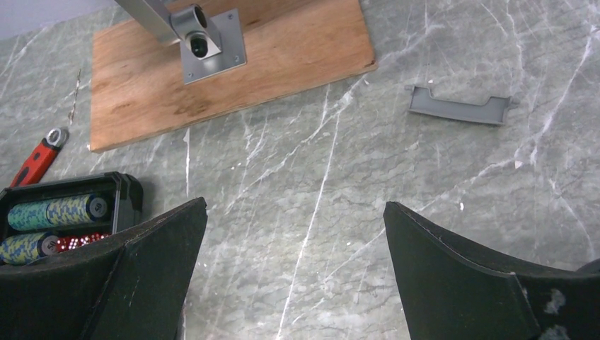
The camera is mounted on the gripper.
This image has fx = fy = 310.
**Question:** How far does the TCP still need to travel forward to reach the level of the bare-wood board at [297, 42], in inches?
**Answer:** 12.6in

